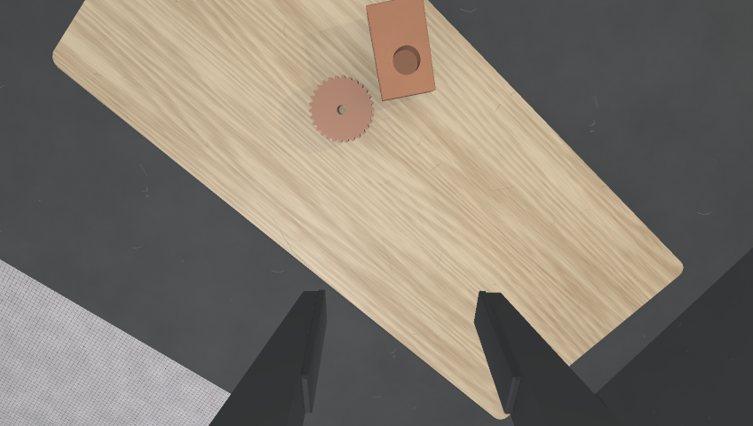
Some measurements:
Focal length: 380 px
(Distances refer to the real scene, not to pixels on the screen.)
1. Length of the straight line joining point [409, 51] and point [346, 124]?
7.1 centimetres
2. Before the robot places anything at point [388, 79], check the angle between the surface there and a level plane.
0 degrees
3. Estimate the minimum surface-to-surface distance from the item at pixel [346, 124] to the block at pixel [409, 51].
0.7 centimetres
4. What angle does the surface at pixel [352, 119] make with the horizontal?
0 degrees
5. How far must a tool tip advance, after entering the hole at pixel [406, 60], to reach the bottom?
2.0 centimetres
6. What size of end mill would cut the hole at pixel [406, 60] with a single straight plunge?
1.9 centimetres
